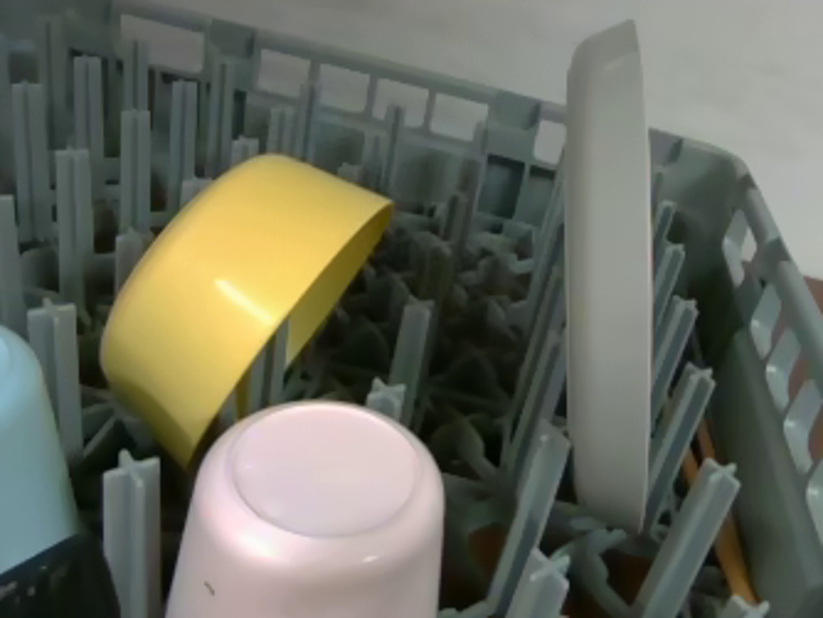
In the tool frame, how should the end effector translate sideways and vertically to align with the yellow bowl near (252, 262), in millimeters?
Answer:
left: 75 millimetres, then down: 23 millimetres
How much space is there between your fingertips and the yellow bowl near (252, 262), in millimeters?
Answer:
163 millimetres
